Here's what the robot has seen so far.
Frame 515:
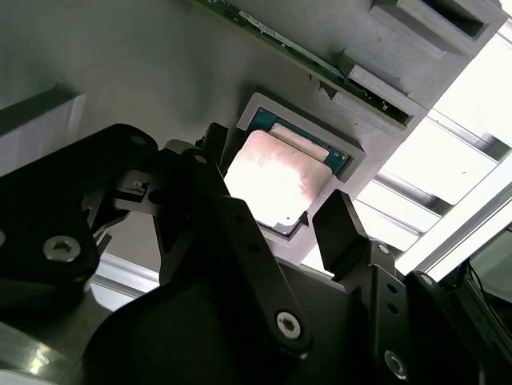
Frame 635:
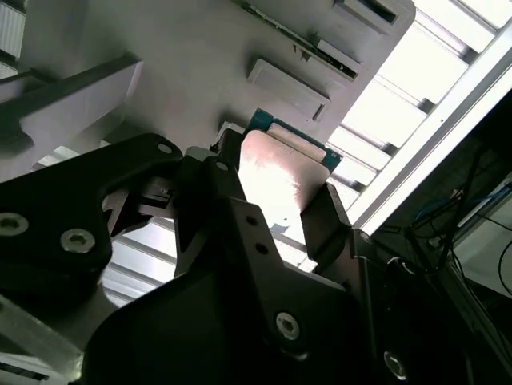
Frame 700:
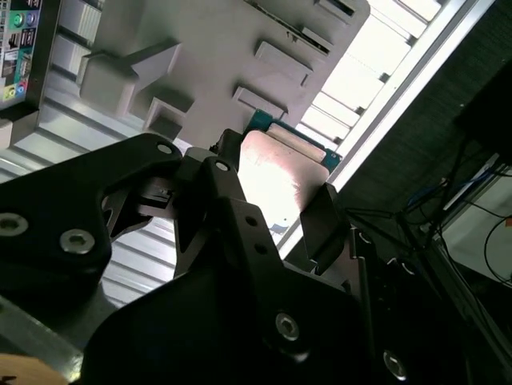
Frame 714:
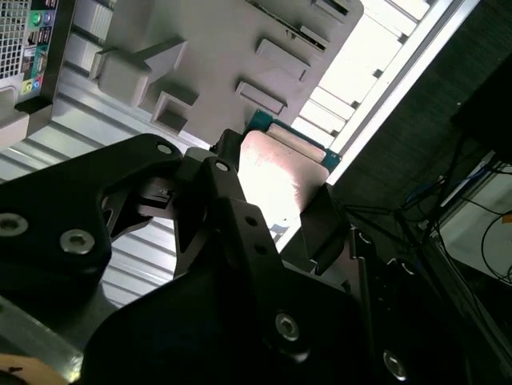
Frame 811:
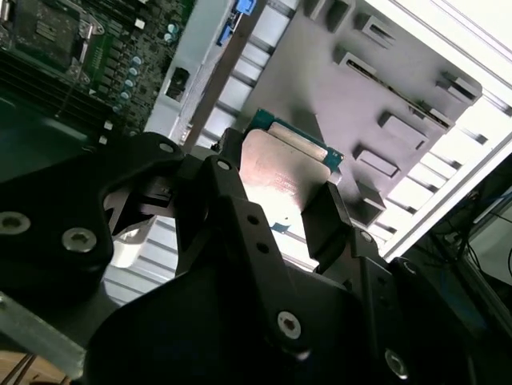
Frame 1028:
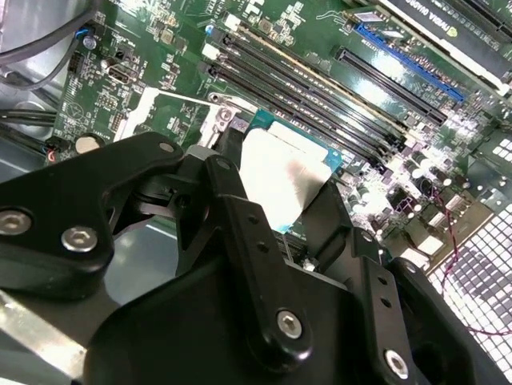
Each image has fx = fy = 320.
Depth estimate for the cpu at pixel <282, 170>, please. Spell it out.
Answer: fifteen centimetres
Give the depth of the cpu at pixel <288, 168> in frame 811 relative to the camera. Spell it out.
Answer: fifteen centimetres
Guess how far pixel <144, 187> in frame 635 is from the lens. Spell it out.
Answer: ten centimetres
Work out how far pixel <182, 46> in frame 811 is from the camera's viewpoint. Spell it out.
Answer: eighteen centimetres
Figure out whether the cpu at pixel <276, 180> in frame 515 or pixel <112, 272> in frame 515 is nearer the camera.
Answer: the cpu at pixel <276, 180> in frame 515
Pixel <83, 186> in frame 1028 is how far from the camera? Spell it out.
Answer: eight centimetres
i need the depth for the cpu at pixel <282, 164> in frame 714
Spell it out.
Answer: fourteen centimetres
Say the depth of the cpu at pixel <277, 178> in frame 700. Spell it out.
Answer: fifteen centimetres
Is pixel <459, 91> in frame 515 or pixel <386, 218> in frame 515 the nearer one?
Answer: pixel <459, 91> in frame 515
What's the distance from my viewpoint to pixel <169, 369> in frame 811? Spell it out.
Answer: six centimetres
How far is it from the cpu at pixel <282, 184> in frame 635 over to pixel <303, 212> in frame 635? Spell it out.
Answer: two centimetres
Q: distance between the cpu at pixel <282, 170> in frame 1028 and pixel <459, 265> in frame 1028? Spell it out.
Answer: eighteen centimetres
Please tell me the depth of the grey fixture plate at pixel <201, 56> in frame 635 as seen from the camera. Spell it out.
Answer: twenty-one centimetres
